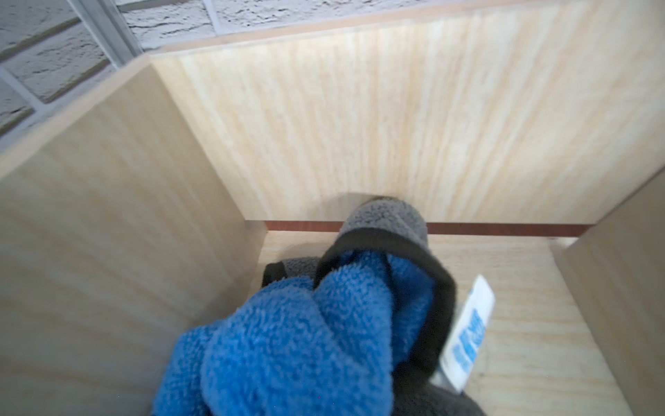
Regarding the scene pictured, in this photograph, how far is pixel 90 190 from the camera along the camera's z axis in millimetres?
66

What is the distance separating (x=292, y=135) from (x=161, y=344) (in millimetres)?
89

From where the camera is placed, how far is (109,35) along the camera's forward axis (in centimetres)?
34.2

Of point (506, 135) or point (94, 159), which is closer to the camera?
point (94, 159)

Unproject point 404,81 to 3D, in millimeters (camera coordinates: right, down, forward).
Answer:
(26, -41, 79)

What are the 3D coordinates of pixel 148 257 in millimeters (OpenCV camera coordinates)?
(-62, 15, 81)

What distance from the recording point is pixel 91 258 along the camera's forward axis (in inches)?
2.60

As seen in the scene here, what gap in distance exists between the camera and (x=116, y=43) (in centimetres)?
35.0

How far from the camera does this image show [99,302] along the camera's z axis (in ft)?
0.223

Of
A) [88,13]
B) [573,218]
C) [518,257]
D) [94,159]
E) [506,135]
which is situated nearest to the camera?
[94,159]

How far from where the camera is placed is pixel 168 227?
3.44 inches

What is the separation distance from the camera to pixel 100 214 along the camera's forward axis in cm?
6.8

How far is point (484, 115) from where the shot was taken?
0.083 m

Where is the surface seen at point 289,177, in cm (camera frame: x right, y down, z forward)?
(-1.9, -1.5, 11.2)

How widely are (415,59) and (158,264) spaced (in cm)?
11.0

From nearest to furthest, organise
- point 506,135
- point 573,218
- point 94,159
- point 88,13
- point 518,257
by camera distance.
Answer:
point 94,159 → point 506,135 → point 573,218 → point 518,257 → point 88,13

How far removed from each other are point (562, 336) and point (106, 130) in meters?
0.206

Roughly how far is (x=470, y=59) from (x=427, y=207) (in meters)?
0.063

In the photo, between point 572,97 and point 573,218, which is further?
point 573,218

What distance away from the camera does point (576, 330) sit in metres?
0.116

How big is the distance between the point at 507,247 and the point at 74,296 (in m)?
0.196

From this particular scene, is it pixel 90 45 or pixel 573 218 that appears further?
pixel 90 45

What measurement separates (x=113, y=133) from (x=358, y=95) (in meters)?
0.079
